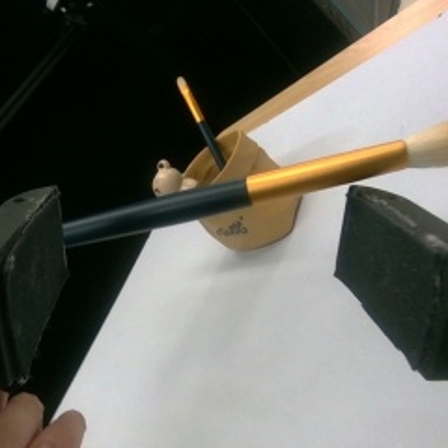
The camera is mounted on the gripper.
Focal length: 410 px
max dimension of the gold ferrule at x=329, y=172: 1.5 in.
the paintbrush at x=445, y=144 vs the pen holder nearer: The paintbrush.
3D distance between the pen holder at x=249, y=228 and the gold ferrule at x=329, y=172: 9.0 in.
the gold ferrule at x=329, y=172 depth (from camera): 3.5 in.
